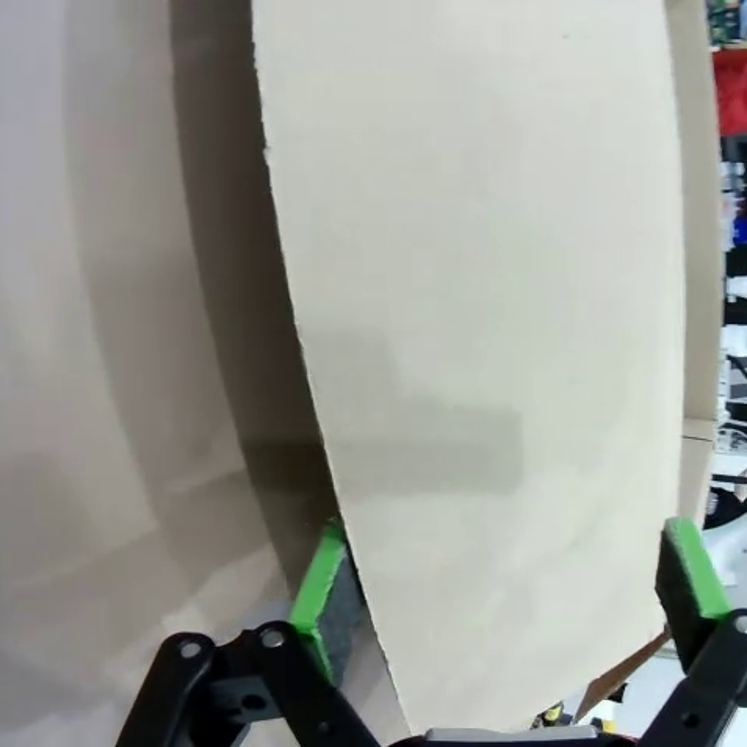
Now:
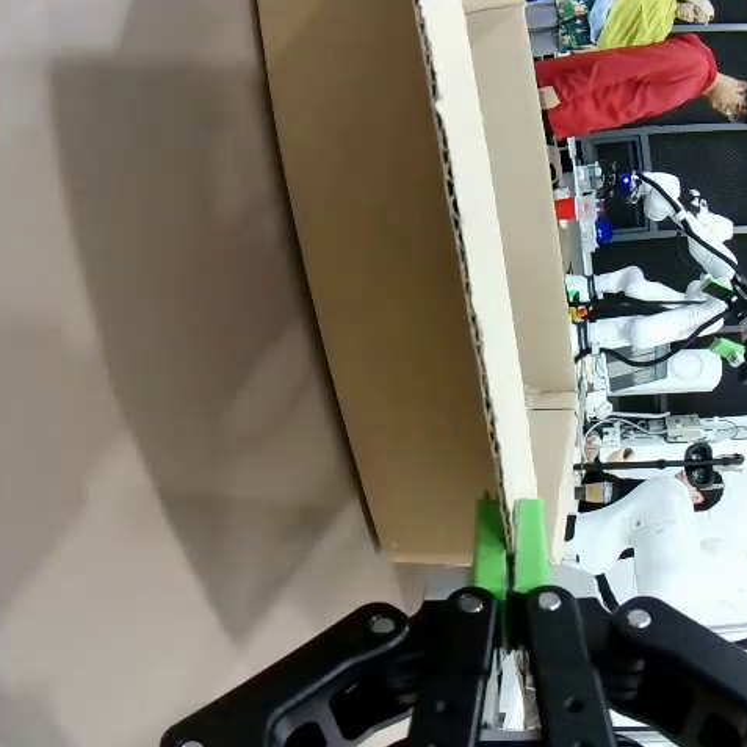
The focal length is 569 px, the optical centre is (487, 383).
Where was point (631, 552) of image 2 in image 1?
[734, 581]
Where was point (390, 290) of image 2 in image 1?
hidden
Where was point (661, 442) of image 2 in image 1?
out of view
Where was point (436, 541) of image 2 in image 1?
hidden
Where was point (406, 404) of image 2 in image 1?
hidden
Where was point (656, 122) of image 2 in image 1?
out of view
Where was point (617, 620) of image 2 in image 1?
on the gripper
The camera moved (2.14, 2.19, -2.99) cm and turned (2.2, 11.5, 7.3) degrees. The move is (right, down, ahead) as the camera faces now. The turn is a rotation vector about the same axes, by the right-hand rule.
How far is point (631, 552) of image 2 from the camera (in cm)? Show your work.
In image 1: (734, 581)
Lens distortion: too large to triangulate
Estimated depth ~ 92.3 cm
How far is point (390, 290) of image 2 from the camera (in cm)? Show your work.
In image 1: hidden, so can't triangulate
Estimated depth ~ 22.2 cm
